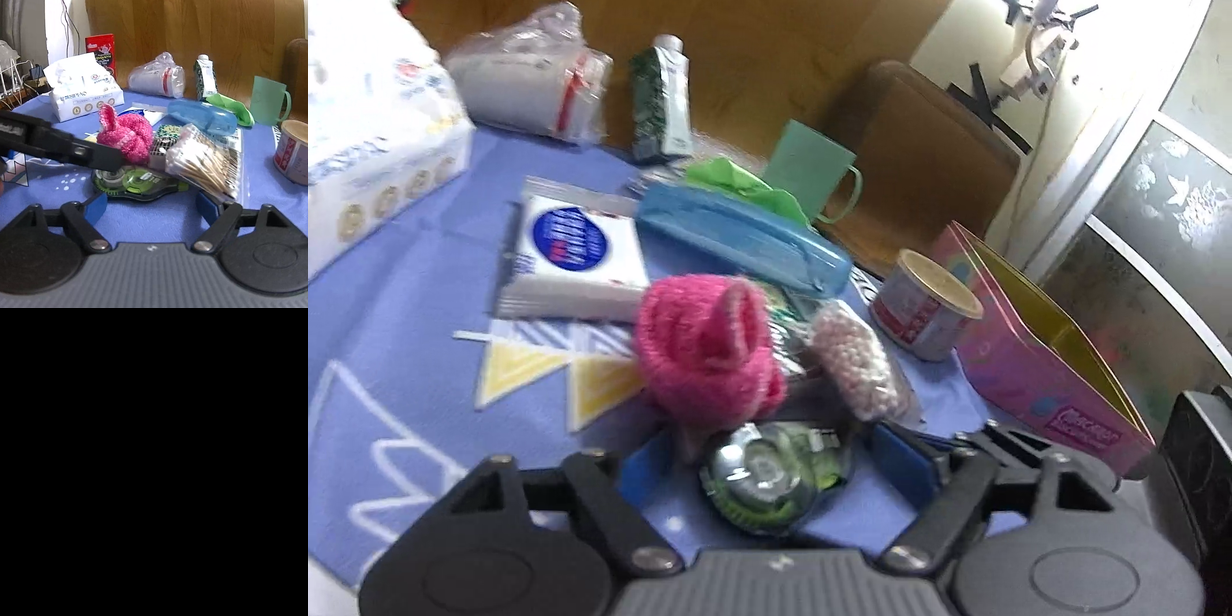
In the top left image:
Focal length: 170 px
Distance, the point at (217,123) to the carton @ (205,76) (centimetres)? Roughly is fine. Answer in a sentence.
Going straight from the point at (217,123) to the carton @ (205,76) covers 24 centimetres.
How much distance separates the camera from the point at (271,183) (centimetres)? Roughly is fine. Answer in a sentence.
Measured from the camera, the point at (271,183) is 17 centimetres away.
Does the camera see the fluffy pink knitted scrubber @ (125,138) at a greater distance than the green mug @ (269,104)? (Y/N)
N
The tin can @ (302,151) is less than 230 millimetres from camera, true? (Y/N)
Y
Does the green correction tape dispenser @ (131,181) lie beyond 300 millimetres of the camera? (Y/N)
N
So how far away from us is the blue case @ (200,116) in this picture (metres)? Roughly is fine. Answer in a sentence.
The blue case @ (200,116) appears at a camera distance of 0.25 metres.
